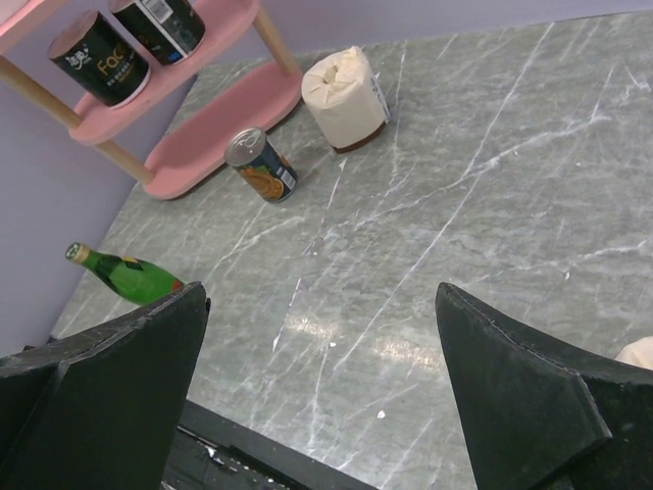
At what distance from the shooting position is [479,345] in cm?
10.4

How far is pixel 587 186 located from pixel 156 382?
53.2 centimetres

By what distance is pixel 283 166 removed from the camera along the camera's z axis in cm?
64.1

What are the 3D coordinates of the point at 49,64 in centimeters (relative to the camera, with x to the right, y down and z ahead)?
(-53.3, -33.3, 74.1)

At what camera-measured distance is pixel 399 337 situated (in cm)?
49.5

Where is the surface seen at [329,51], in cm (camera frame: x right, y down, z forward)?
(-1.1, -39.6, 82.6)

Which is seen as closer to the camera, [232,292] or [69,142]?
[232,292]

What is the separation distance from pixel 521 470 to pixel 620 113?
583 millimetres

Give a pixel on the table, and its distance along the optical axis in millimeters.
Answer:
(318,296), 566 millimeters

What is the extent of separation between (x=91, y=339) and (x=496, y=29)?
76.2 cm

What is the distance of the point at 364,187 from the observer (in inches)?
24.51

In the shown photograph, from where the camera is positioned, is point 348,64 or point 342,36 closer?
point 348,64

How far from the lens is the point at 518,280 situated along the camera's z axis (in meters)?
0.469

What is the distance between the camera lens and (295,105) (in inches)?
30.72

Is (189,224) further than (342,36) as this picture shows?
No

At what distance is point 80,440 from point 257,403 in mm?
489

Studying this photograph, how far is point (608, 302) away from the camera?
422mm

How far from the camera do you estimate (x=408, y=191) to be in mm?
587
